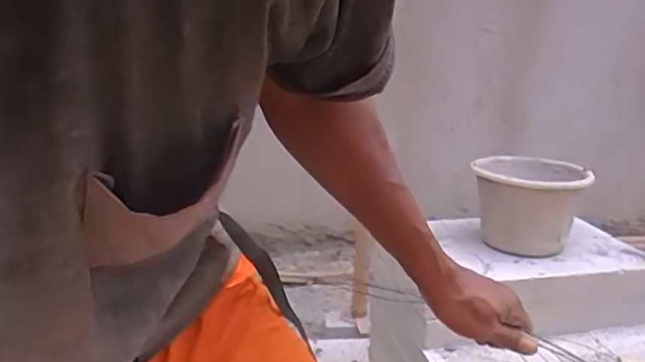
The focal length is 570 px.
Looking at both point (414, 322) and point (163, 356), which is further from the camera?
point (414, 322)

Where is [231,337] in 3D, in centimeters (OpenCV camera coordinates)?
(-8.6, 15.0, 54.1)

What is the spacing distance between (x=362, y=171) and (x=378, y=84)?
0.18 m

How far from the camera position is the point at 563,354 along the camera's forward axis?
1.12 metres

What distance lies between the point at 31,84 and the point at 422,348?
1.07 meters

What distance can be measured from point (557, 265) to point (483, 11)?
4.878 feet

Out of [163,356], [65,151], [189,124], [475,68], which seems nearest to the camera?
[65,151]

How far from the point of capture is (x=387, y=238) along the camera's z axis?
1.776 ft

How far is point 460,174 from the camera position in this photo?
2519mm

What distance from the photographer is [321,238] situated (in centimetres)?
258.3

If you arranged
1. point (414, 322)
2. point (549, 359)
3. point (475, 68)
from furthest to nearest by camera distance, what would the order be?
point (475, 68) > point (414, 322) > point (549, 359)

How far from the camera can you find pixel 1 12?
0.622ft

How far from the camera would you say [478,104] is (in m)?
2.54

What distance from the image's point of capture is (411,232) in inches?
20.79

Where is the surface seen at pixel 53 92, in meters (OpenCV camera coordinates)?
(-0.099, -0.032, 0.216)

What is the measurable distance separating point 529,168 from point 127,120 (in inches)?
49.57

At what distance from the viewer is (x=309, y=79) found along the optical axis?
1.122ft

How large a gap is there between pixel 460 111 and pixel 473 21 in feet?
1.28

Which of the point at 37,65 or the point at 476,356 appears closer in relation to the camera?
the point at 37,65

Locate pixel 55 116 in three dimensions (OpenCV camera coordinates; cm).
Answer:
(-10.1, -2.4, 22.0)

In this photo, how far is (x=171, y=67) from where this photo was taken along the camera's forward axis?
9.41 inches

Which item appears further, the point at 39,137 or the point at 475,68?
the point at 475,68

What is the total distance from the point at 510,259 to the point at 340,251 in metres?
1.34
